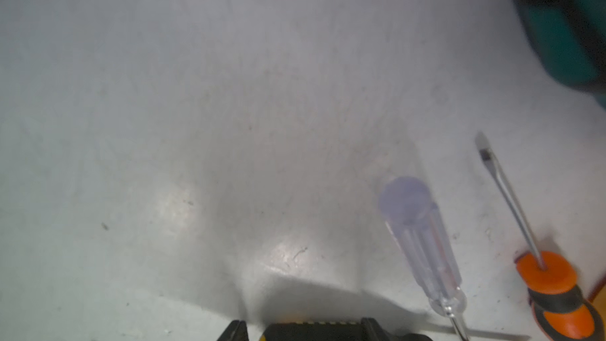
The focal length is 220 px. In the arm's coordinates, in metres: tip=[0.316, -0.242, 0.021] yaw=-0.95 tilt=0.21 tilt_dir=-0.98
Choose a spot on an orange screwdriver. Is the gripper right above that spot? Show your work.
Orange screwdriver: at (547, 272)
Where the gripper would land: (297, 327)
Gap right in the image ≈ 0.118 m
Gap up in the image ≈ 0.013 m
Image right, in the arm's axes = (cos(yaw), sin(yaw)) = (cos(-0.95), sin(-0.95)) = (0.582, -0.813)
Image up, in the arm's axes = (-sin(yaw), cos(yaw)) = (0.813, 0.582)
Move = gap right * image right + gap up * image up = 0.118 * (0.582, -0.813) + 0.013 * (0.813, 0.582) = (0.079, -0.088) m
New position = tip + move = (0.316, -0.242) + (0.079, -0.088) = (0.395, -0.330) m
Distance to move = sqrt(0.079^2 + (-0.088)^2) = 0.118 m
Lined up (within 0.02 m)? 0.118 >= 0.02, so no
